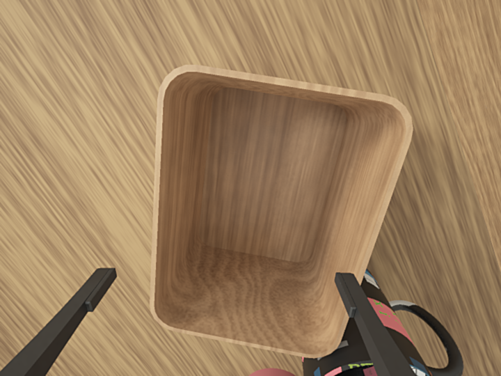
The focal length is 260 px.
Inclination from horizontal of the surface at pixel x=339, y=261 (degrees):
90
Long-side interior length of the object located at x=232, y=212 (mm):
176
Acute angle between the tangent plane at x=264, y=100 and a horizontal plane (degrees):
0
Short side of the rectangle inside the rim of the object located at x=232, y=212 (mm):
132
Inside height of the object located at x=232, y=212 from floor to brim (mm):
116
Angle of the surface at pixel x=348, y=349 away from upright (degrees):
0
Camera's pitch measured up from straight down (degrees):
18
